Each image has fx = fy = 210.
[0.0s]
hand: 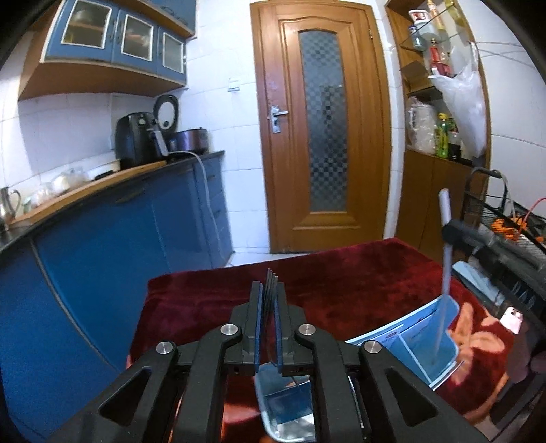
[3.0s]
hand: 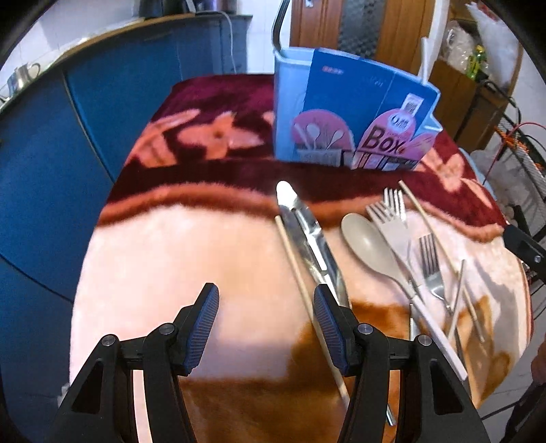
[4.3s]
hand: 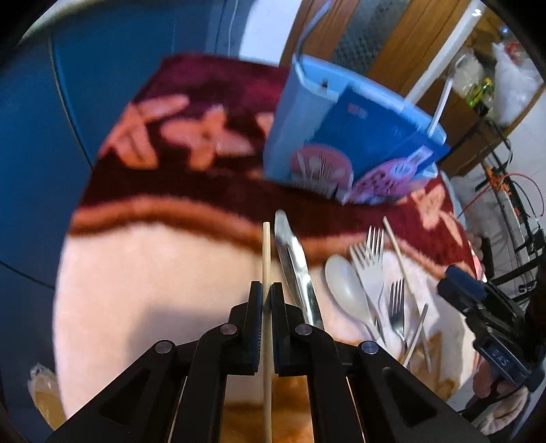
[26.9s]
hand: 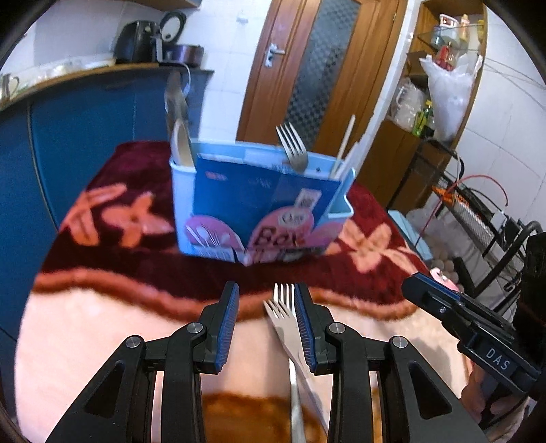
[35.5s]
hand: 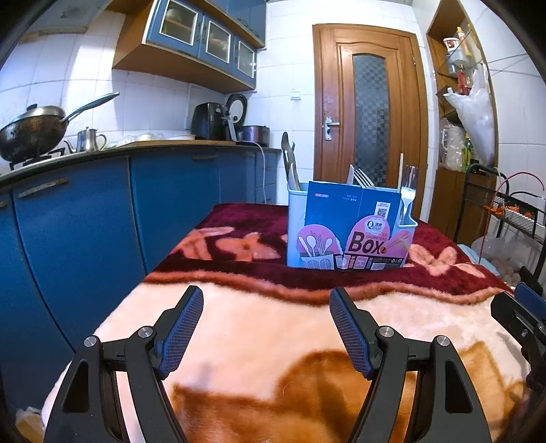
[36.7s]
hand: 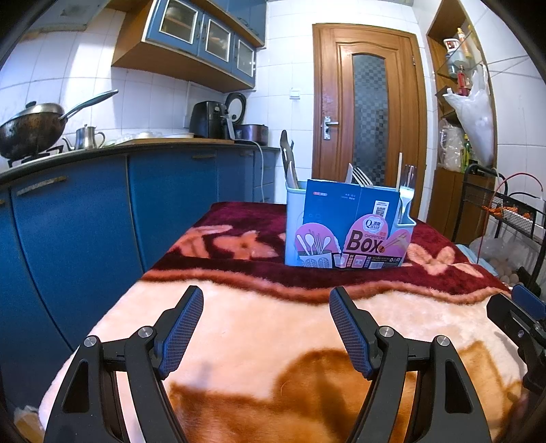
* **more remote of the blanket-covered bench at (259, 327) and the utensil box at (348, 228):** the utensil box
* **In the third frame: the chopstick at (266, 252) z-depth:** 0.153 m
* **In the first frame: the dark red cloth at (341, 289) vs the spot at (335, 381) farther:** the dark red cloth at (341, 289)
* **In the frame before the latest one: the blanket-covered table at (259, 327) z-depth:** 0.174 m
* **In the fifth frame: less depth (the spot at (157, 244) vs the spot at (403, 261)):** the spot at (403, 261)
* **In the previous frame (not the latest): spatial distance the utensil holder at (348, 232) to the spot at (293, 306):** 0.109 m
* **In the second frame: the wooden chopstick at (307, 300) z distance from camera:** 0.129 m
